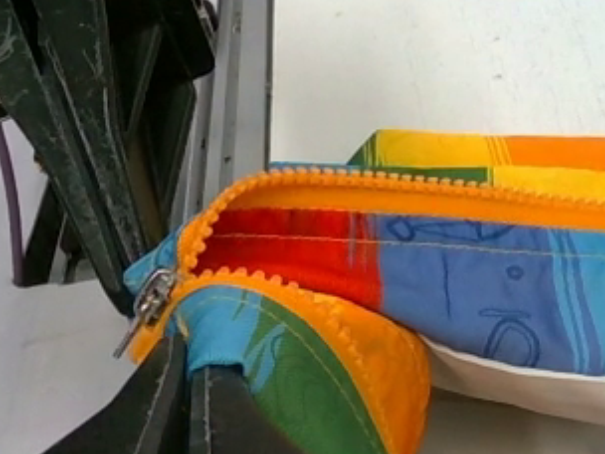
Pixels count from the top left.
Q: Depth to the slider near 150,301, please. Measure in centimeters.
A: 15.9
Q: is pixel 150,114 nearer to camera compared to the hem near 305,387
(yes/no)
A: no
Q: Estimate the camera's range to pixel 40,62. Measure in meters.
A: 0.179
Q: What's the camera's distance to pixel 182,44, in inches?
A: 8.9
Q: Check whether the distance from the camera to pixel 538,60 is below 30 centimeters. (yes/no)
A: no
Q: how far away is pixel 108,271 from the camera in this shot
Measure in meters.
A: 0.178
